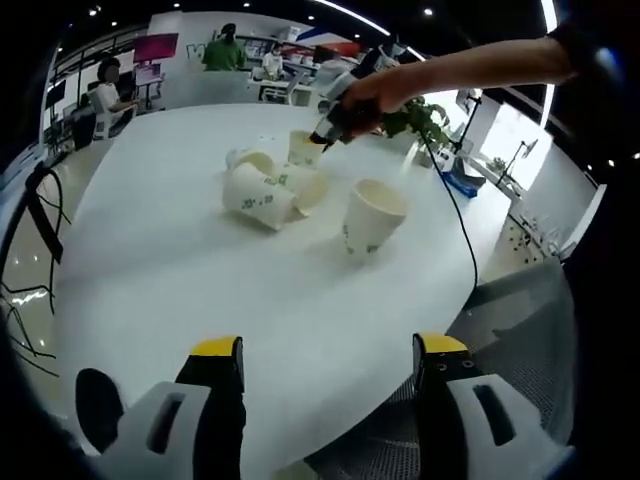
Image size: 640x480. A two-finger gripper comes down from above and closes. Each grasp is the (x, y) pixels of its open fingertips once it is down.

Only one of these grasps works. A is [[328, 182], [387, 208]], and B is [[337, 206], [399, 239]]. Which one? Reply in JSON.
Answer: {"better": "B", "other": "finger_hits_object"}

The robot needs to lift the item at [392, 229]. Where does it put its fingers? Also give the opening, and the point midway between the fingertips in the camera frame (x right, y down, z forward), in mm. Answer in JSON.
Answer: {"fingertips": [[341, 197], [405, 231]], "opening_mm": 90, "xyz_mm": [58, -31, 253]}

